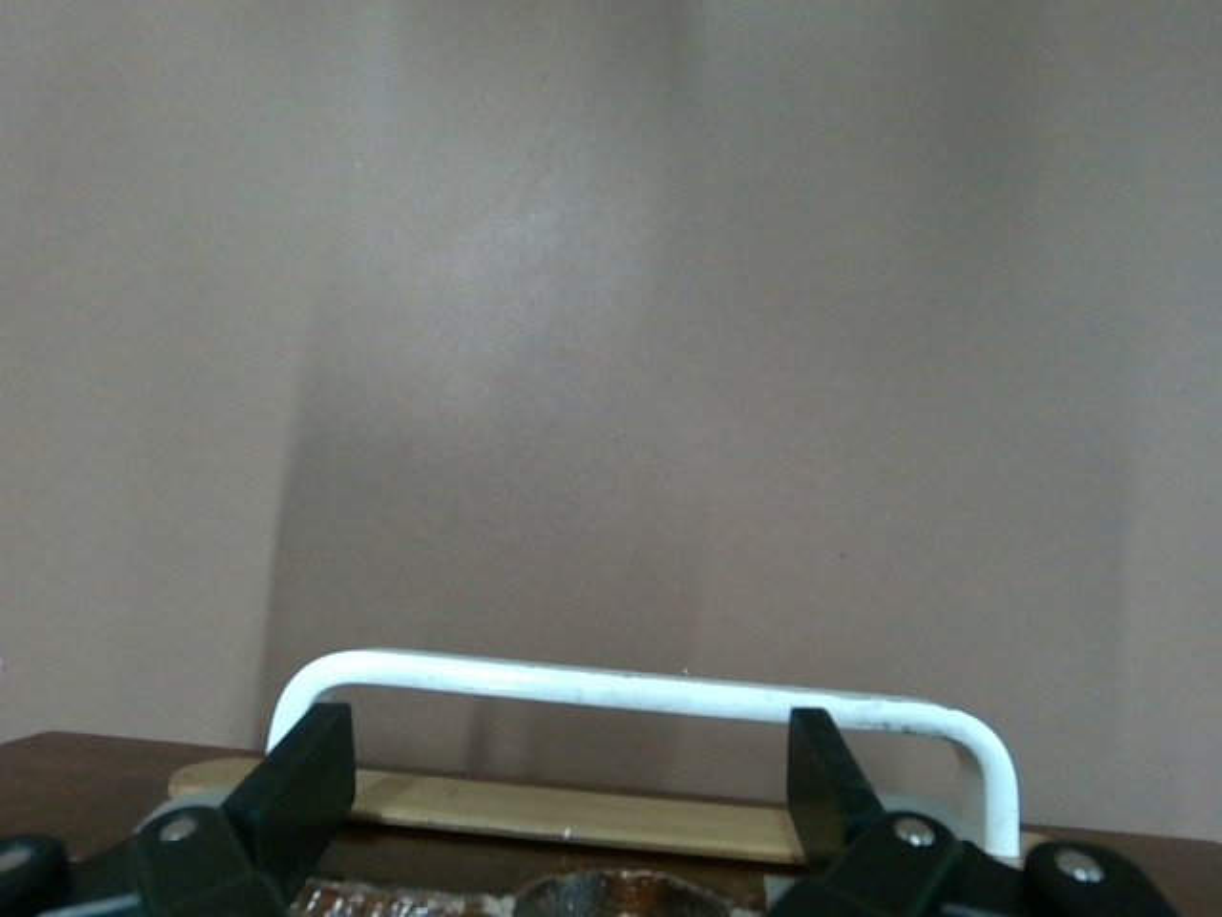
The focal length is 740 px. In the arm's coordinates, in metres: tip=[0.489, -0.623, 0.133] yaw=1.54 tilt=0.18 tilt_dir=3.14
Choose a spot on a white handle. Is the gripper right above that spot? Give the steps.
White handle: pixel (990, 782)
Where the gripper would land: (595, 649)
Error right in the picture ≈ 0.098 m
Error up in the picture ≈ -0.013 m
Picture right, in the arm's axes = (cos(yaw), sin(yaw)) = (cos(1.54), sin(1.54)) = (0.031, 1.000)
Picture up, in the arm's axes = (-sin(yaw), cos(yaw)) = (-1.000, 0.031)
Move = error right × picture right + error up × picture up = 0.098 × (0.031, 1.000) + (-0.013) × (-1.000, 0.031) = (0.016, 0.098) m
New position = tip + move = (0.489, -0.623) + (0.016, 0.098) = (0.505, -0.525) m
Length of the move = √(0.016² + 0.098²) = 0.099 m
Lined up (within 0.02 m)? 0.099 ≥ 0.02, so no
